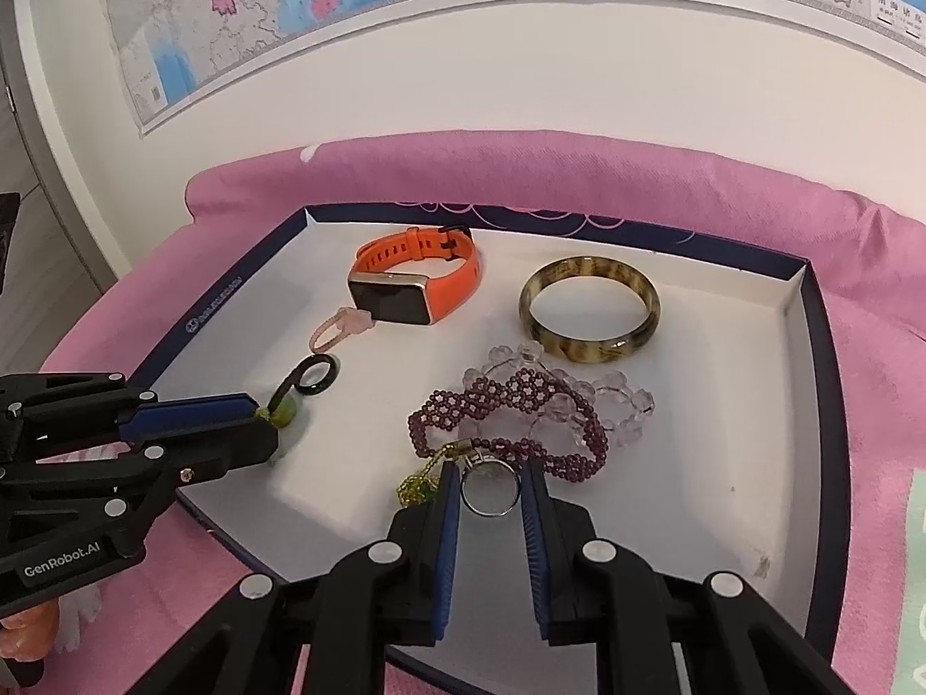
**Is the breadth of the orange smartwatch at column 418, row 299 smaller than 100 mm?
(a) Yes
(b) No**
a

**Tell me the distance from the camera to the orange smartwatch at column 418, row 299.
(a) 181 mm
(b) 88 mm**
a

